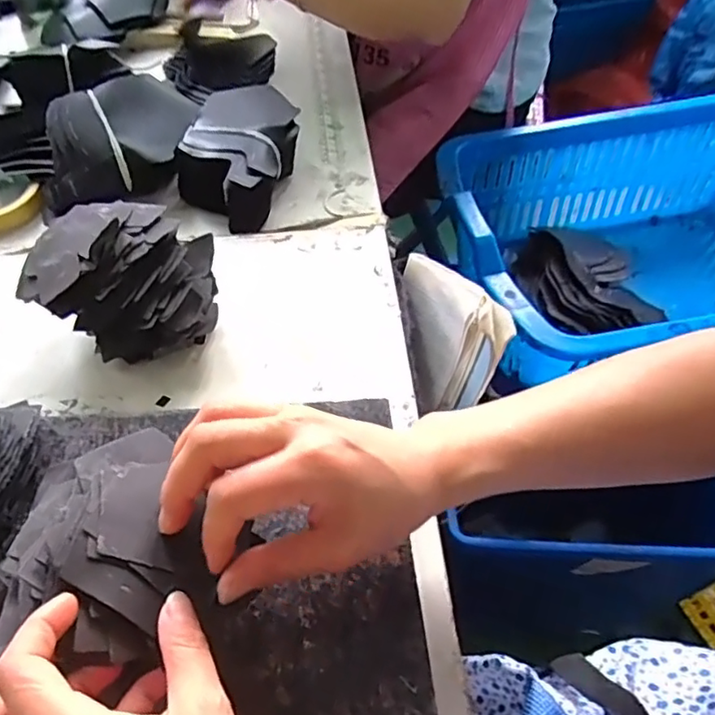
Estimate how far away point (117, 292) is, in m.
0.42
